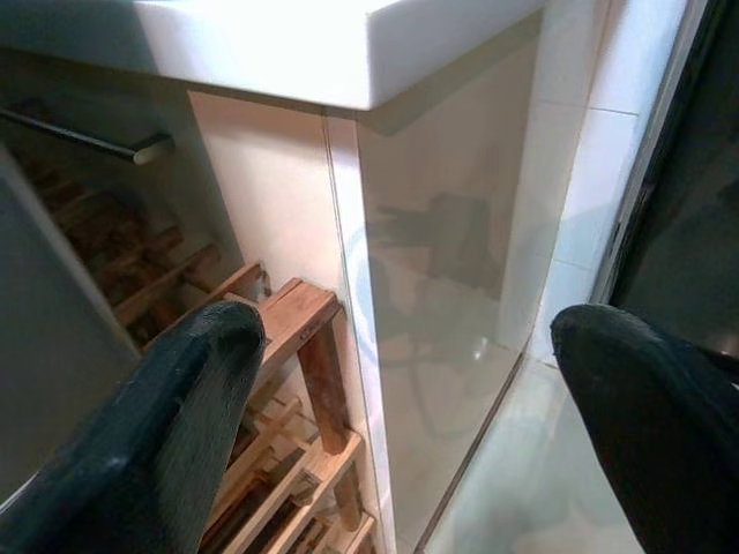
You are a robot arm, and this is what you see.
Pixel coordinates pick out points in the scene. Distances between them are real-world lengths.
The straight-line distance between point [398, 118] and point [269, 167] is 8.7 cm.
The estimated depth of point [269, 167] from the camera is 28.5 cm.
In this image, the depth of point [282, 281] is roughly 36.8 cm.
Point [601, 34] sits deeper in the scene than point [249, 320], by 48.6 cm.
